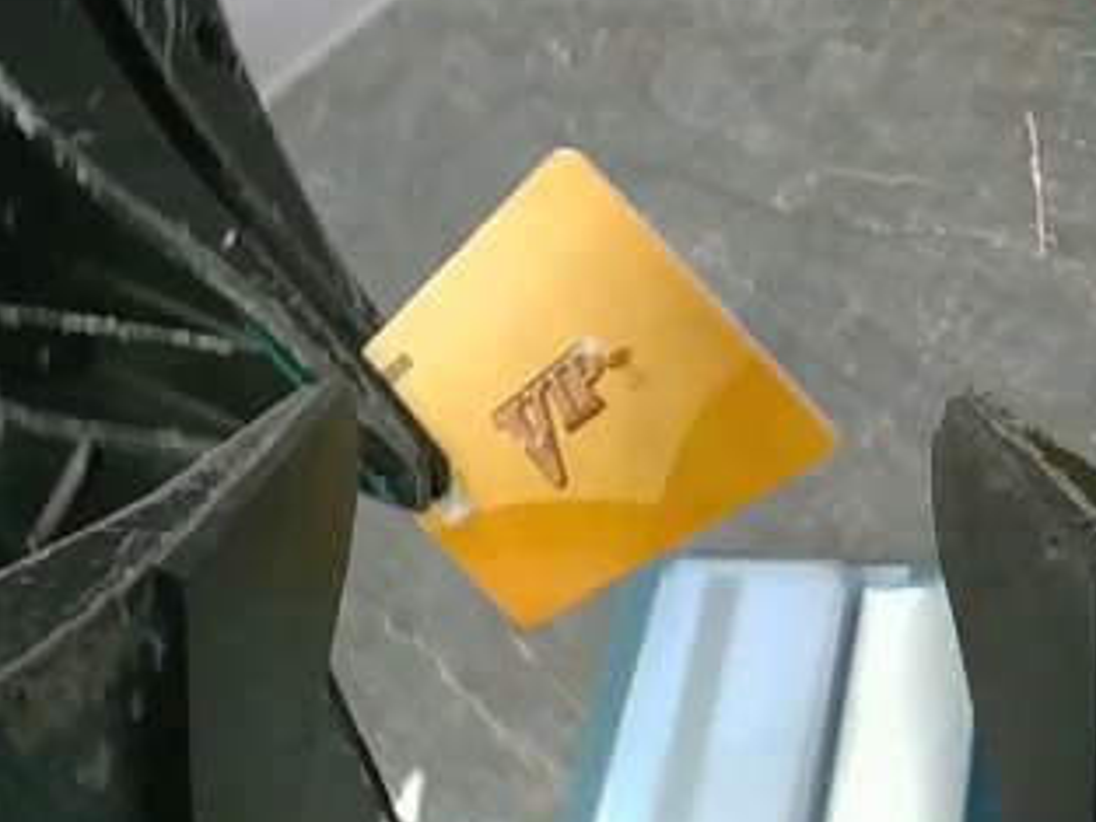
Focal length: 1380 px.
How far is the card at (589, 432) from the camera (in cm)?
20.7
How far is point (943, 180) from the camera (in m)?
0.517
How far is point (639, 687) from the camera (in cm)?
43.4
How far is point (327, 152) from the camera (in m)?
0.689
